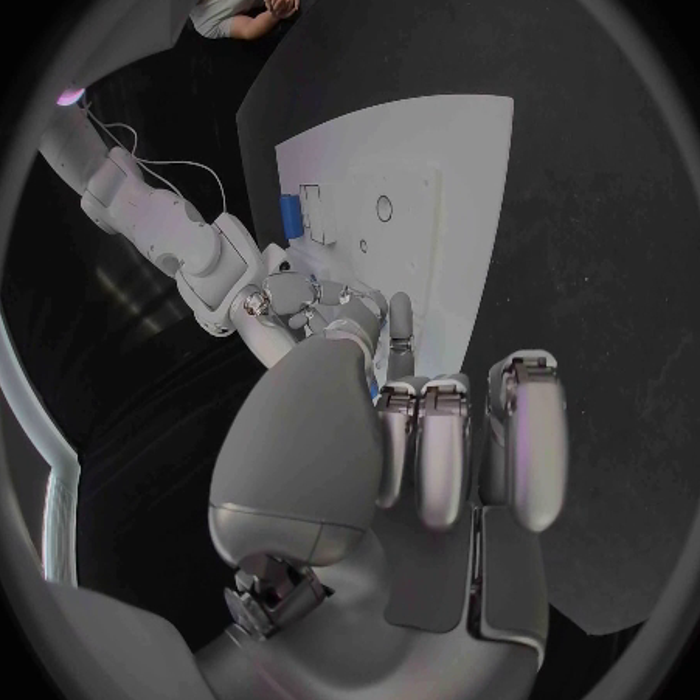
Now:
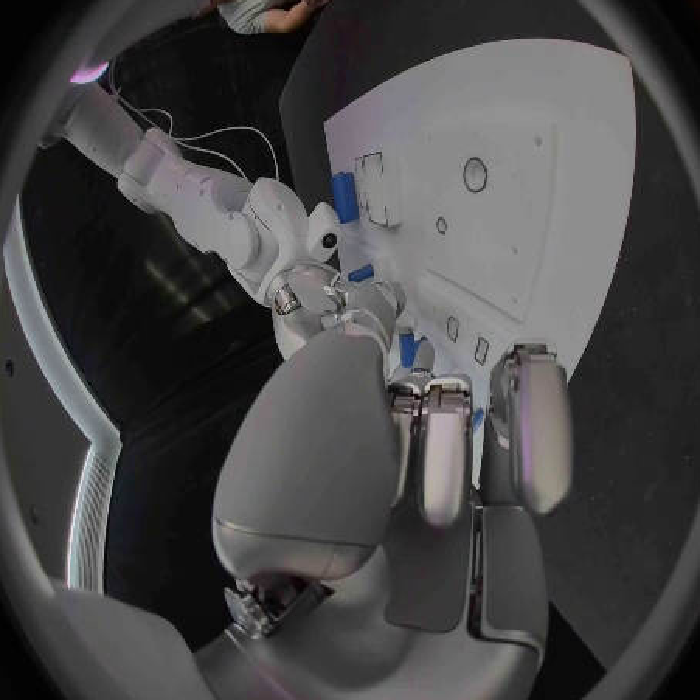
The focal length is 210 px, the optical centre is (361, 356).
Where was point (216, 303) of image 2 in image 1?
[168, 312]
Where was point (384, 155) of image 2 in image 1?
[321, 187]
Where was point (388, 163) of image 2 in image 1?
[324, 194]
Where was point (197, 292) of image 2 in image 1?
[149, 302]
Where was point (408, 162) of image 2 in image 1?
[340, 193]
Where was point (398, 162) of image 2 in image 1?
[332, 192]
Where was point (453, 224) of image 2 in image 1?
[371, 245]
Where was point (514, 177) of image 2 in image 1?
[410, 211]
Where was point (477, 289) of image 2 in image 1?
[390, 294]
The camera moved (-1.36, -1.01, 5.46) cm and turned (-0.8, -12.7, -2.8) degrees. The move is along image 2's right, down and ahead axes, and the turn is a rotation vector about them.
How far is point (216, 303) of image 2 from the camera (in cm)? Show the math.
Match in image 1: (168, 312)
Lens distortion: too large to triangulate
Depth by eye: about 101.1 cm
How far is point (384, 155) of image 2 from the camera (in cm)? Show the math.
Match in image 1: (321, 187)
Lens distortion: too large to triangulate
Depth by eye: about 17.2 cm
